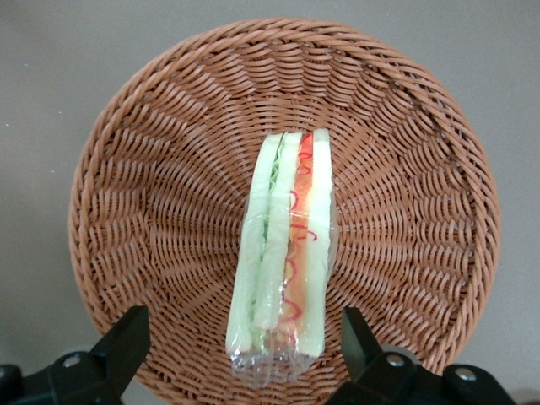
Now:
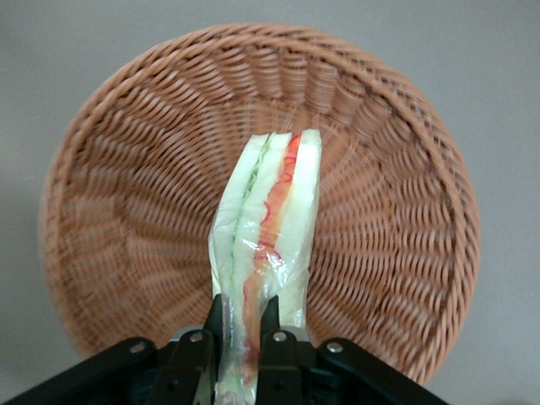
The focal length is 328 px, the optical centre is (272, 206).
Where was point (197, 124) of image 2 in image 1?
[219, 118]
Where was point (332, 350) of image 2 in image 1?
on the gripper
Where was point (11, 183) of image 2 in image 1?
[36, 176]
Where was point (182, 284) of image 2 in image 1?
[203, 275]
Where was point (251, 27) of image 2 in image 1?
[279, 22]
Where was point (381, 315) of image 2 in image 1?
[399, 304]
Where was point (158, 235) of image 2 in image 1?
[180, 227]
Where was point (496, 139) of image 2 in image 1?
[512, 132]
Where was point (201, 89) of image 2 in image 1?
[224, 83]
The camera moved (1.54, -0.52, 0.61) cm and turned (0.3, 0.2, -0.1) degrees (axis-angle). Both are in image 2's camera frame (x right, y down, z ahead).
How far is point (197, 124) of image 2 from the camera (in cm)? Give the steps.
Match in image 1: (219, 118)
Lens distortion: small
With the camera's turn undone = (219, 118) rotated by (-0.3, -0.2, 0.1) degrees = (218, 120)
Parallax in x = 218 - 197 = 21 px
Pixels from centre = 218 - 272 = -54 px
Depth = (focal length * move right - pixels from centre * move ahead) / parallax = (328 * 1.54 - (-54) * 0.61) / 21 = (505.12 - (-32.94)) / 21 = 538.06 / 21 = 25.6 cm
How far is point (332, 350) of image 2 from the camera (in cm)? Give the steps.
Match in image 1: it moves with the camera, so can't triangulate
Depth: about 10.7 cm
